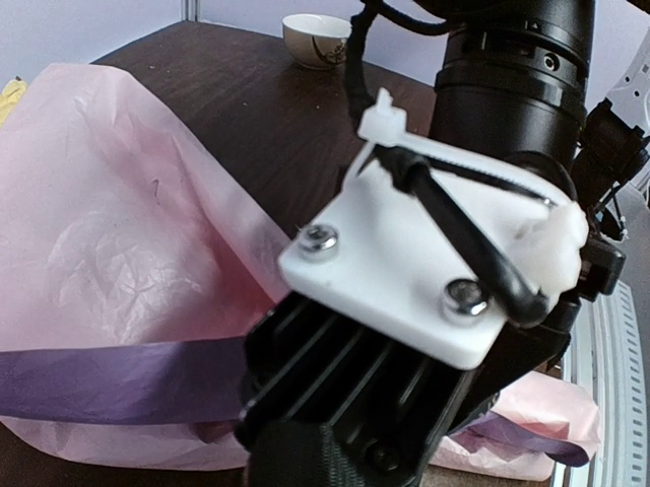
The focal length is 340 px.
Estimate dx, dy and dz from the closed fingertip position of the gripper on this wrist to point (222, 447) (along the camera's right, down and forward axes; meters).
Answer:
(-0.050, 0.032, 0.035)

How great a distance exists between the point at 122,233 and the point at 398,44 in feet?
1.764

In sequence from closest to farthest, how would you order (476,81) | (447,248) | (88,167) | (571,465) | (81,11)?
(447,248), (476,81), (571,465), (88,167), (81,11)

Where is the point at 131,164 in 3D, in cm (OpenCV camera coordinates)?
(-11.6, -5.1, 16.8)

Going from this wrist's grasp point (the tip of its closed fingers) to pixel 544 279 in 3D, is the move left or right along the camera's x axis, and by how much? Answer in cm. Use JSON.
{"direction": "right", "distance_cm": 3.6}

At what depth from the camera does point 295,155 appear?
319 mm

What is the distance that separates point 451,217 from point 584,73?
7.7cm

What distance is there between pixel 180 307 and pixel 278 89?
333mm

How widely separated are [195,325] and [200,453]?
0.204ft

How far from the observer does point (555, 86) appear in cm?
7.5

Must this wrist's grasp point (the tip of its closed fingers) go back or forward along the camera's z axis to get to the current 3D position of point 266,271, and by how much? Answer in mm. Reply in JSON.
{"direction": "forward", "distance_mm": 68}

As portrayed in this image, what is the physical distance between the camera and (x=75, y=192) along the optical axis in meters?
0.149

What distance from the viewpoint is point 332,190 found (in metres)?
0.298

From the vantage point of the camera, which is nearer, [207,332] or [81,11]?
[207,332]

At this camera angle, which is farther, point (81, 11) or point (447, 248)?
point (81, 11)

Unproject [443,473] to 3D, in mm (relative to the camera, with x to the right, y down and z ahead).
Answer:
(67, 135, 173)

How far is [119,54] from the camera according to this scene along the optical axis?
0.419 m

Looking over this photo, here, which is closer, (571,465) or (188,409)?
(188,409)

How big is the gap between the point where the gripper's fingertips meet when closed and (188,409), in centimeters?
5.0

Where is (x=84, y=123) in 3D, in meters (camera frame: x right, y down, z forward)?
(-0.153, -0.080, 0.162)

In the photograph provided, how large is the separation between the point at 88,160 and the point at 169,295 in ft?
0.318

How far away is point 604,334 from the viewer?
0.260m

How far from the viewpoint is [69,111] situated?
6.18 inches

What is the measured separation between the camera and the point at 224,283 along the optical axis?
0.568ft

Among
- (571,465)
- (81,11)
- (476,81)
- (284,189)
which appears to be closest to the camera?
(476,81)

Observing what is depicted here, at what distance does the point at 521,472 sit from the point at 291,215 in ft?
0.807

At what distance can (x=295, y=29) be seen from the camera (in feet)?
1.265
